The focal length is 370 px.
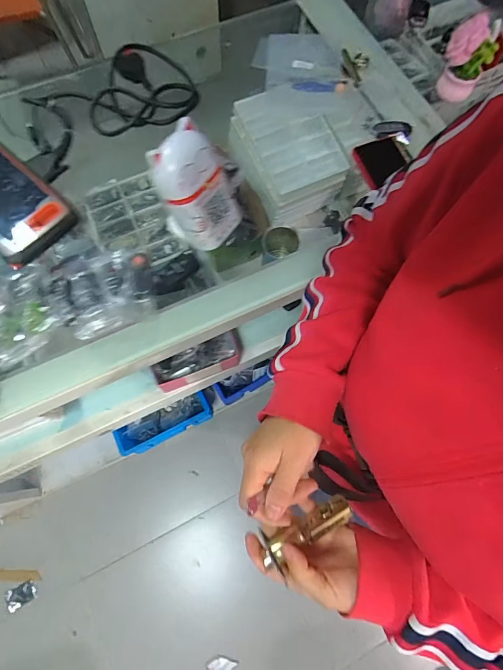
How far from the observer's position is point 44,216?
518 millimetres

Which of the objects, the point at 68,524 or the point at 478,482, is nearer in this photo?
the point at 478,482

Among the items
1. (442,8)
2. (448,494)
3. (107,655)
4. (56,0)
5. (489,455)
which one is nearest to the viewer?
(489,455)

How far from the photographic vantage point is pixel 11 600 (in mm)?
1085

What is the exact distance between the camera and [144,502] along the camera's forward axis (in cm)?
123.0

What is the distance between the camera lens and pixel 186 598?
114.2 cm

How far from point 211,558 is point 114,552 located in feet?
1.032

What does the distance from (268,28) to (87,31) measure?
130.4 centimetres

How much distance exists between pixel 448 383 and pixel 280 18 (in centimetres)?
77.5

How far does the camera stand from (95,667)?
1.061m

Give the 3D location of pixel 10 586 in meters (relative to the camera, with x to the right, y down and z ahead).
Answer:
(-0.742, 0.777, 1.107)

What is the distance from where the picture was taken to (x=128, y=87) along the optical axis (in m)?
0.588

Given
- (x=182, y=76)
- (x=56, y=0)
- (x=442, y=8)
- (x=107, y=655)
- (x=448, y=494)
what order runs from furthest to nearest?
(x=56, y=0), (x=107, y=655), (x=442, y=8), (x=182, y=76), (x=448, y=494)

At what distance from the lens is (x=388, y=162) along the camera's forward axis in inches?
27.18

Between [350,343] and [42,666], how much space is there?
1400 mm

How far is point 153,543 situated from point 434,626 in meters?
1.120

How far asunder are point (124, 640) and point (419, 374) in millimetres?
1321

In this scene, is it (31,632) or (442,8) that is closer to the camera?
(442,8)

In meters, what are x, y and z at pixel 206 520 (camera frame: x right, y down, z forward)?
(-0.149, 0.615, 1.203)

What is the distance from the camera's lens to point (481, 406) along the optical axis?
21.0 centimetres

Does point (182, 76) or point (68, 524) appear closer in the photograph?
point (182, 76)

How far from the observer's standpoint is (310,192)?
81.7 centimetres

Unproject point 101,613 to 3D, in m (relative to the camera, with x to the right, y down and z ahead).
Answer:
(-0.465, 0.863, 1.113)
